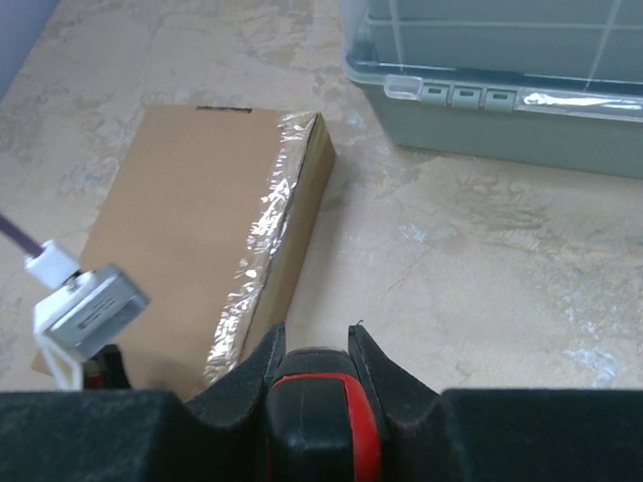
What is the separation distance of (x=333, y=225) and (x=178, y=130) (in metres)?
0.17

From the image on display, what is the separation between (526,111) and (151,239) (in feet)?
0.97

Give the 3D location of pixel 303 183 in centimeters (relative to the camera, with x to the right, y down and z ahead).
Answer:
(-1.4, -4.7, 35.6)

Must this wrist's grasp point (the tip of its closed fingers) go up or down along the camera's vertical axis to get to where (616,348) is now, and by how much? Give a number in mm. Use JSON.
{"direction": "down", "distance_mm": 46}

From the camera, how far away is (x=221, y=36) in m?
0.53

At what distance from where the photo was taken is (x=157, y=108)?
41.9 cm

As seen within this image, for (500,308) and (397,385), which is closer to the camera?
(397,385)

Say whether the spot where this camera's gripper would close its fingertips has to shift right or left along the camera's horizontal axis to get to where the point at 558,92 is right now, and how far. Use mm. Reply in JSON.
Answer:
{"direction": "right", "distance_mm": 136}

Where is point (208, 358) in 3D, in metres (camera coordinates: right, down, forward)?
(-0.080, 0.083, 0.307)

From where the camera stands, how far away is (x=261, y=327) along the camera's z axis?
12.90 inches

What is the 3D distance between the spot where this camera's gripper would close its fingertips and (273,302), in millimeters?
193

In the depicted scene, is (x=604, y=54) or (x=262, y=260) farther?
(x=262, y=260)

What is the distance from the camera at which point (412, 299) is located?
346 millimetres

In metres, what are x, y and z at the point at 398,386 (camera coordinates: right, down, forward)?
(0.015, 0.028, 0.083)

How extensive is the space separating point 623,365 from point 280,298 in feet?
0.81

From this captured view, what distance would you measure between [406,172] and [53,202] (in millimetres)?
407

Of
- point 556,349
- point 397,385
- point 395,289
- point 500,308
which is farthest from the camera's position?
point 395,289

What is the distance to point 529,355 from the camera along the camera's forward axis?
0.31 metres

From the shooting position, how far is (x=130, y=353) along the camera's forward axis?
1.078 feet

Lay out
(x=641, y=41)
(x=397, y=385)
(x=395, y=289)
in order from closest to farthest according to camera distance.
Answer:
1. (x=397, y=385)
2. (x=641, y=41)
3. (x=395, y=289)

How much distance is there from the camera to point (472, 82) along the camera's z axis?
0.876 ft

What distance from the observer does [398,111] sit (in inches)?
12.96

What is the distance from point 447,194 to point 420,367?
14.5cm

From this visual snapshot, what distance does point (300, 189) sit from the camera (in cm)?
35.2

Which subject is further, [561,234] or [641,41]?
[561,234]

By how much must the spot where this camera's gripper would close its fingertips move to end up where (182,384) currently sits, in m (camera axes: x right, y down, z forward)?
(-0.098, 0.073, 0.160)

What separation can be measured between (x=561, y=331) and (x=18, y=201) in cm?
59.4
